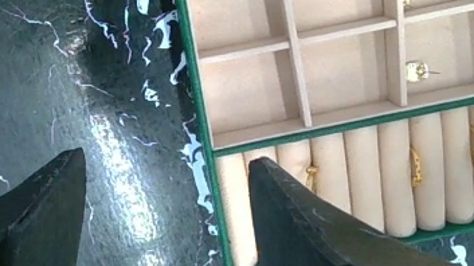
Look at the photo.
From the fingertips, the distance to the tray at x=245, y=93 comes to 119 millimetres.
